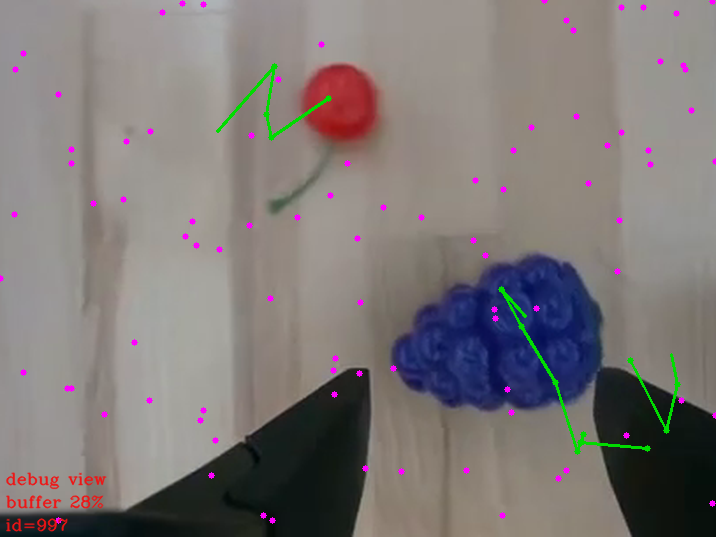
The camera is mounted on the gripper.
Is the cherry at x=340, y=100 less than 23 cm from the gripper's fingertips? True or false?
True.
